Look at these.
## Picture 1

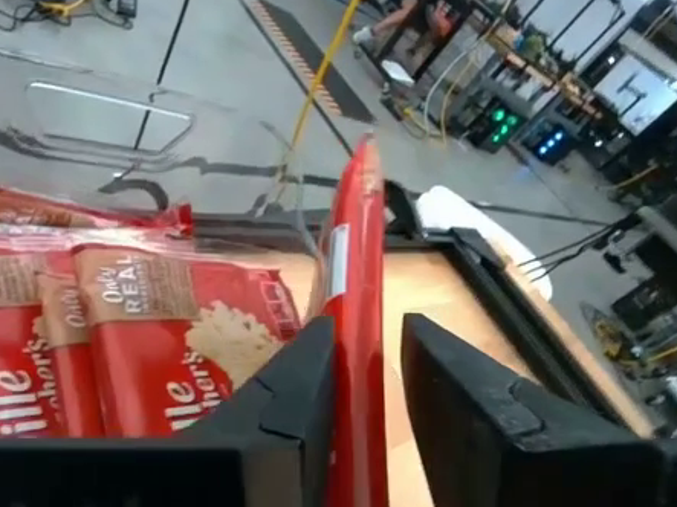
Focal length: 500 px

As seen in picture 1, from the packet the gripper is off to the right.
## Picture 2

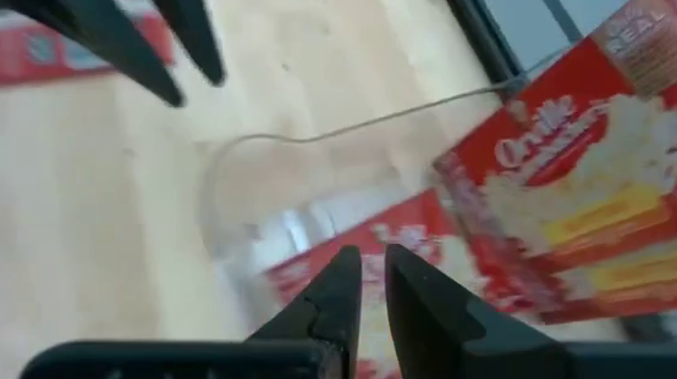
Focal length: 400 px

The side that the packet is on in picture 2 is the right.
